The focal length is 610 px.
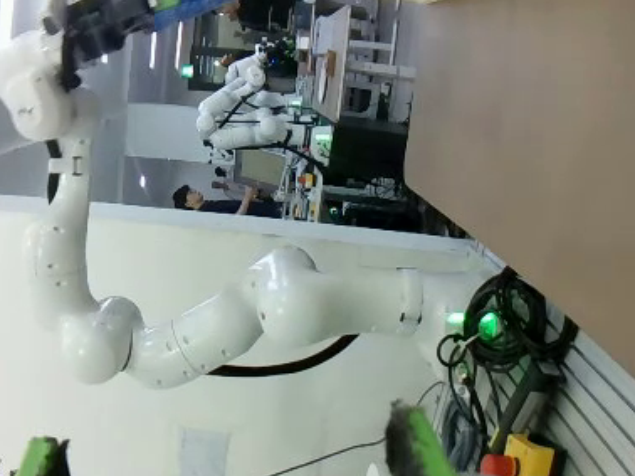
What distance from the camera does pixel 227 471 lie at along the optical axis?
2.13 meters

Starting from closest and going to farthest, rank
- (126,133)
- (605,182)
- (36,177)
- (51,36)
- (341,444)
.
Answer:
(605,182) → (51,36) → (341,444) → (36,177) → (126,133)

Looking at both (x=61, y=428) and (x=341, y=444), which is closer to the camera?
(x=61, y=428)

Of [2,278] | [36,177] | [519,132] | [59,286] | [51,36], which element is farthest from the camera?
[36,177]

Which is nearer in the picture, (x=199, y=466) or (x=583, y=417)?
(x=583, y=417)

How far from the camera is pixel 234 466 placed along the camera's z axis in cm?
213.9

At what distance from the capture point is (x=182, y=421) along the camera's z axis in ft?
6.71

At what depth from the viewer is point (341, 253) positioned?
1.83m

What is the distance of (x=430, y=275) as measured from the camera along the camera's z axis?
99.4cm

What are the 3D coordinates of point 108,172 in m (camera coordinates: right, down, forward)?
(-1.748, -0.565, 4.829)

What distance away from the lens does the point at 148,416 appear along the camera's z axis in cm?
201.8

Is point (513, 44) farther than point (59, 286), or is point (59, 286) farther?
point (59, 286)

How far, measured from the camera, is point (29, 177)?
321.4 cm

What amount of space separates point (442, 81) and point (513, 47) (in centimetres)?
26.2

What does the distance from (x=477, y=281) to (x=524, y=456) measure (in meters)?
0.34

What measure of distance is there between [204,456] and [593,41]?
1995mm

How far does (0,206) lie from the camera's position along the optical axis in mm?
1814

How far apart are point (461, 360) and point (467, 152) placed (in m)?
0.33

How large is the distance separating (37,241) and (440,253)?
1.29 meters

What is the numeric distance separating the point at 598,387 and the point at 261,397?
154.2 centimetres

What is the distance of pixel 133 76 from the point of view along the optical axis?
4896 millimetres

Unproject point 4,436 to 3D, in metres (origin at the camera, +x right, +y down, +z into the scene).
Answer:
(-1.167, 0.750, 1.961)

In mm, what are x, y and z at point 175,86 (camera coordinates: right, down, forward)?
(-1460, -1602, 6057)
